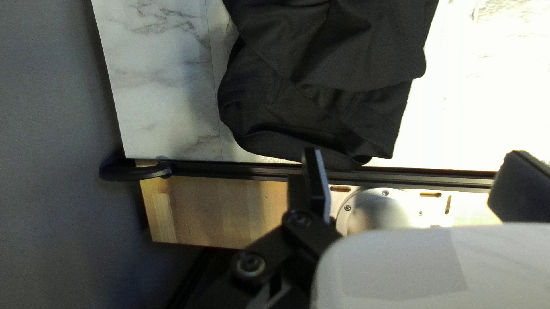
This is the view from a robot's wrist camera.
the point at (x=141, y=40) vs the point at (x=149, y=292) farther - the point at (x=149, y=292)
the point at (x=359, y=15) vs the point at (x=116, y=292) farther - the point at (x=116, y=292)
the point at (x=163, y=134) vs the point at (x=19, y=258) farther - the point at (x=163, y=134)
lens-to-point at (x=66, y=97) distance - 39.8 centimeters
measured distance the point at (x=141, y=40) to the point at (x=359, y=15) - 27.8 centimeters
